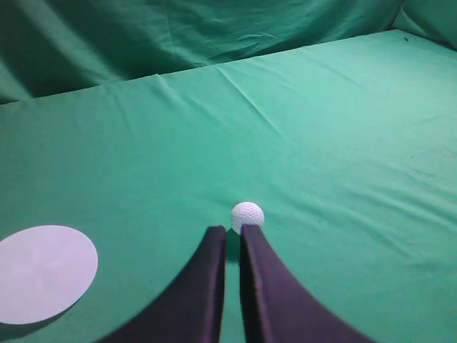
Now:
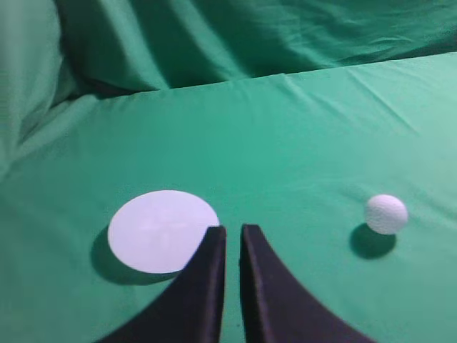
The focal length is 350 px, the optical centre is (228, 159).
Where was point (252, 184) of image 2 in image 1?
[130, 202]
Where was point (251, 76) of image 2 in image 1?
[125, 78]
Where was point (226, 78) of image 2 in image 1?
[97, 82]
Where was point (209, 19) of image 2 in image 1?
[68, 21]
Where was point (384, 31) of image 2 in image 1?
[247, 28]
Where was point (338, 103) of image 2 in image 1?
[210, 105]
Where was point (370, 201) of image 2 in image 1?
[234, 210]
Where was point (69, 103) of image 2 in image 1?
out of view
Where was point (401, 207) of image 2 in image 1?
[258, 212]
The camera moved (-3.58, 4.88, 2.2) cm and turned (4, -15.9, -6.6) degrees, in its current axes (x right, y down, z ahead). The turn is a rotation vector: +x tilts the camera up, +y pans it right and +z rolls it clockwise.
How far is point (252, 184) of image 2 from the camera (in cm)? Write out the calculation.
In image 1: (130, 202)
Lens distortion: small
Without the rotation = (130, 202) rotated by (-4, 15.9, 6.6) degrees = (223, 219)
Disparity in y = 219 - 184 = 35 px
Pixels from centre = 219 - 159 = 60 px
Depth = (focal length × move down - pixels from centre × move ahead) / disparity = (350 × 4.88 - 60 × 2.2) / 35 = (1708 - 132) / 35 = 1576 / 35 = 45.0 cm
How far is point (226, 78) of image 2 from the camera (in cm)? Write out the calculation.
In image 1: (97, 82)
Lens distortion: small
Without the rotation = (97, 82) rotated by (-4, 15.9, 6.6) degrees = (208, 103)
Disparity in y = 103 - 78 = 25 px
Pixels from centre = 103 - 159 = -56 px
Depth = (focal length × move down - pixels from centre × move ahead) / disparity = (350 × 4.88 - (-56) × 2.2) / 25 = (1708 - (-123.2)) / 25 = 1831.2 / 25 = 73.2 cm
